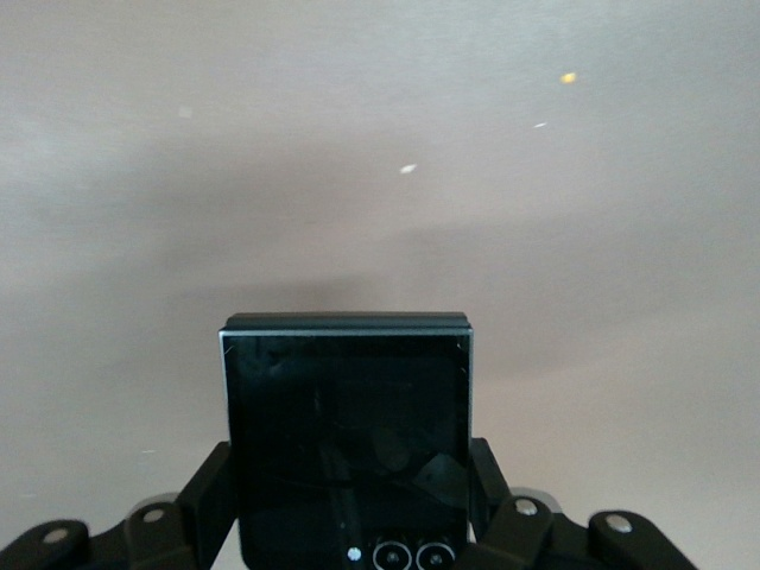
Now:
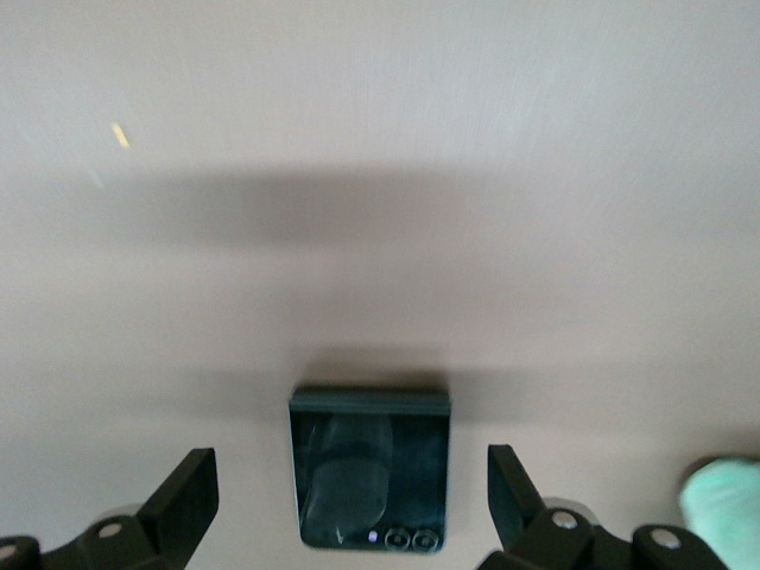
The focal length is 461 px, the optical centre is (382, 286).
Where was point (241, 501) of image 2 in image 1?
[648, 393]
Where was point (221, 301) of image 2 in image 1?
[648, 216]
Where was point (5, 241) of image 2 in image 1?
[455, 210]
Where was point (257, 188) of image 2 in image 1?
[687, 104]
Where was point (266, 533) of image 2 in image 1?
[667, 415]
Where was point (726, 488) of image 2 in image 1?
out of view
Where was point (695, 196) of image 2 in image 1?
out of view
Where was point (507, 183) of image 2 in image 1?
out of view
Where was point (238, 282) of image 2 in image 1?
[664, 194]
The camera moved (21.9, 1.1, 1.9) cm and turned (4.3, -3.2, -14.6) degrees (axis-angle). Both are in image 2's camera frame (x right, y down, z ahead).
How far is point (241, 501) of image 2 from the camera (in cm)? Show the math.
Same point in image 1: (648, 393)
Lens distortion: small
Corrected for the turn = (648, 393) rotated by (-4.3, 3.2, 14.6) degrees = (648, 506)
Parallax in x = 648 − 241 = 407 px
Pixels from centre = 648 − 382 = 266 px
Depth = (focal length × move right − pixels from centre × move ahead) ÷ parallax = (461 × 21.9 − 266 × 1.9) ÷ 407 = (10095.9 − 505.4) ÷ 407 = 9590.5 ÷ 407 = 23.6 cm
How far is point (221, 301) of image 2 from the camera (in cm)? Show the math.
Same point in image 1: (648, 216)
Lens distortion: small
Corrected for the turn = (648, 216) rotated by (-4.3, 3.2, 14.6) degrees = (687, 323)
Parallax in x = 687 − 221 = 466 px
Pixels from centre = 687 − 382 = 305 px
Depth = (focal length × move right − pixels from centre × move ahead) ÷ parallax = (461 × 21.9 − 305 × 1.9) ÷ 466 = (10095.9 − 579.5) ÷ 466 = 9516.4 ÷ 466 = 20.4 cm
